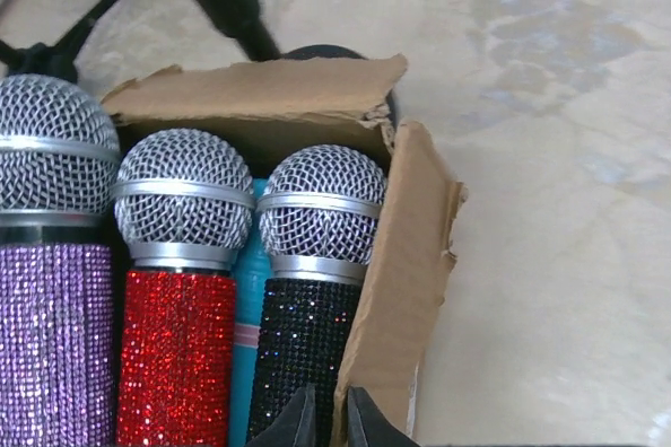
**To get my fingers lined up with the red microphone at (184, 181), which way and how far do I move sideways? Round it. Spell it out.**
Left by five centimetres.

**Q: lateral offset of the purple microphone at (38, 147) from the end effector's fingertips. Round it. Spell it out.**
Left by nine centimetres.

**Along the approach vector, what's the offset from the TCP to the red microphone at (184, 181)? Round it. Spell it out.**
Five centimetres.

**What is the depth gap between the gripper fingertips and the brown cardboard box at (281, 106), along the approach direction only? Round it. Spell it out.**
Seven centimetres.

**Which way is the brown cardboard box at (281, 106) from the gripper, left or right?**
Left.

